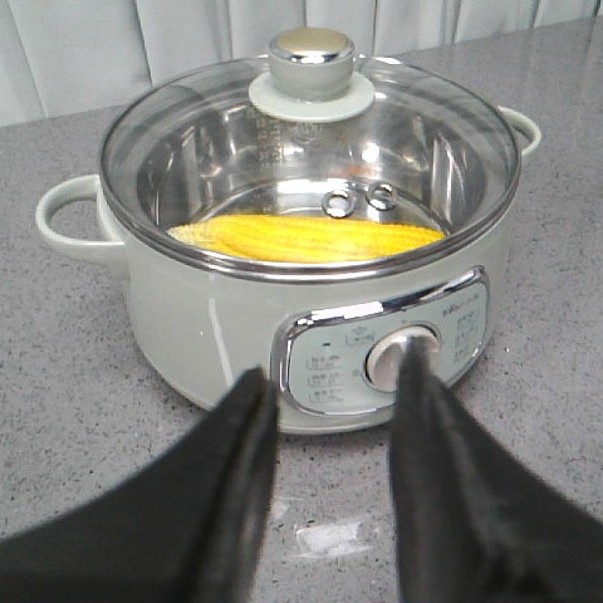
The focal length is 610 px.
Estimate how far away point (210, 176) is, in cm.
41.9
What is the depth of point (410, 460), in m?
0.10
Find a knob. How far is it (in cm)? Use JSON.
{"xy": [386, 357], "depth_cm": 29.4}
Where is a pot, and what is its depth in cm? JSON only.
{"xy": [308, 128], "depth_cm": 31.9}
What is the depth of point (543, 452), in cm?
36.1
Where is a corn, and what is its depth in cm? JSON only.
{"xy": [304, 239], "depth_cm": 36.0}
